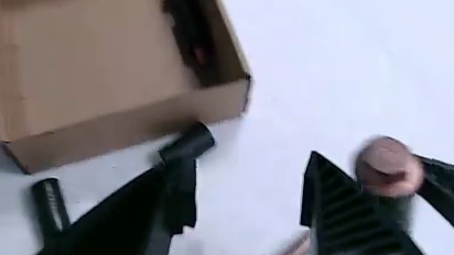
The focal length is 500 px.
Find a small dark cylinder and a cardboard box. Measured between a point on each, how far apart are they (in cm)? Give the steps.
Small dark cylinder: pixel (47, 199), depth ≈ 29.8 cm
Cardboard box: pixel (89, 76), depth ≈ 35.4 cm
Gap in the image plane ≈ 7.7 cm
Depth gap = 35.4 - 29.8 = 5.6 cm
Straight-line distance = √(gap in the image plane² + depth gap²) = √(7.7² + 5.6²) = 9.5 cm
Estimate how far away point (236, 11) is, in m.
0.388
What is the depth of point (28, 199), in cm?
31.4
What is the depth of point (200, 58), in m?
0.353
